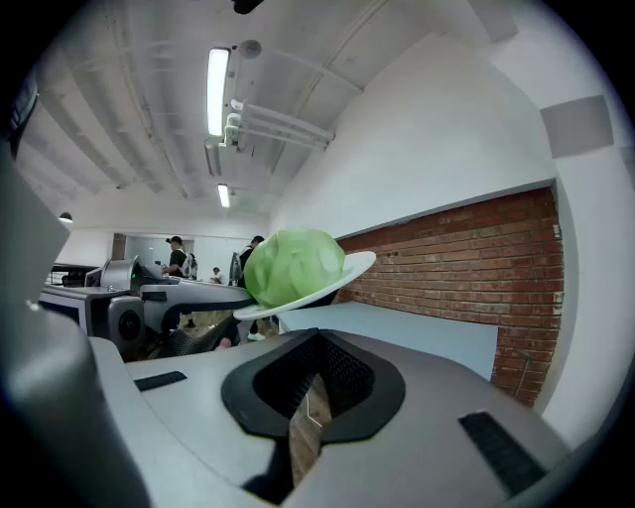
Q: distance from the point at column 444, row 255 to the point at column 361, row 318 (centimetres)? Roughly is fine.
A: 66 centimeters
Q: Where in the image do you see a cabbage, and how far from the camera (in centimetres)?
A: column 293, row 265, 11 centimeters
